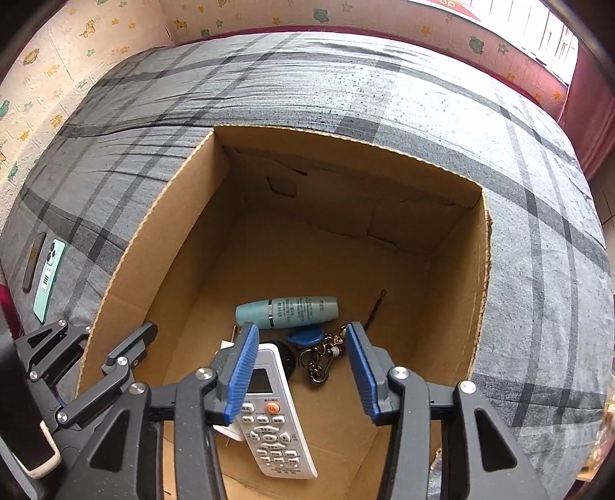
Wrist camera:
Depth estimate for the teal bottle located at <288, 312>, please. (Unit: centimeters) Around 19 cm
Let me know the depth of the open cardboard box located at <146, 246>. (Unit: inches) Around 5 in
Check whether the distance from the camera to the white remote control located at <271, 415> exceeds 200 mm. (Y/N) N
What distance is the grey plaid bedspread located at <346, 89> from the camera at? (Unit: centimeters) Around 34 cm
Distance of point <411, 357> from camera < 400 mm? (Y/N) Y
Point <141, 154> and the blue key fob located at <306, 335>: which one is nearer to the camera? The blue key fob located at <306, 335>
